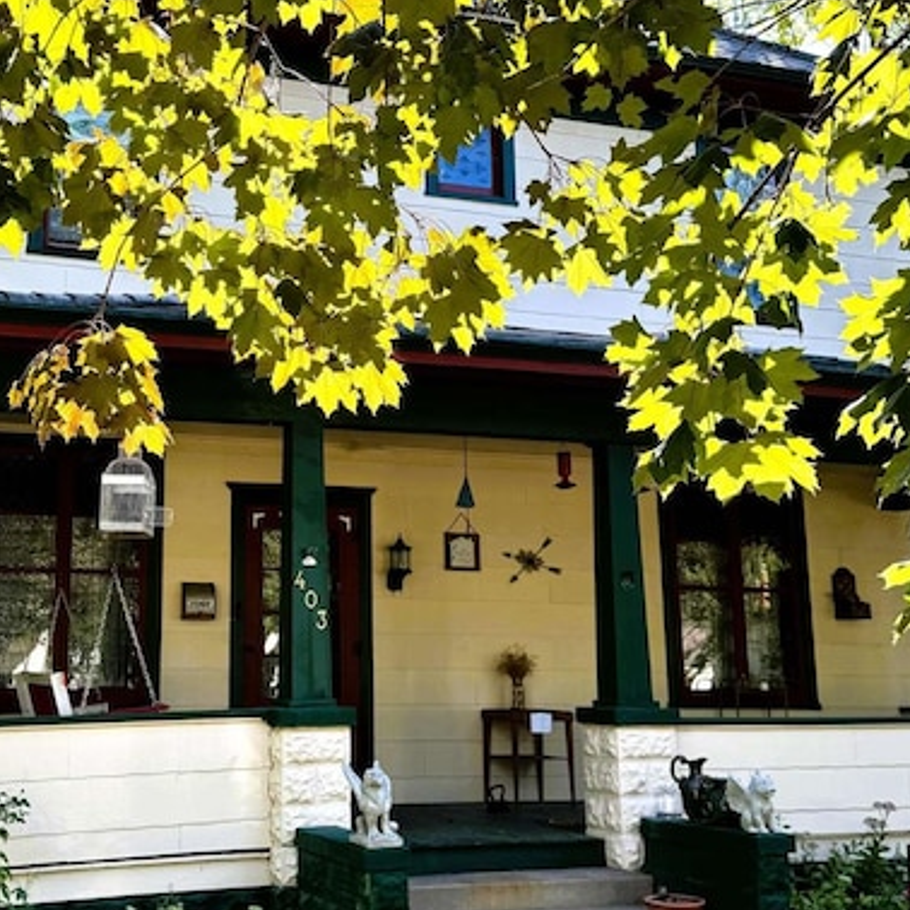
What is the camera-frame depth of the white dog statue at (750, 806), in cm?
754.7
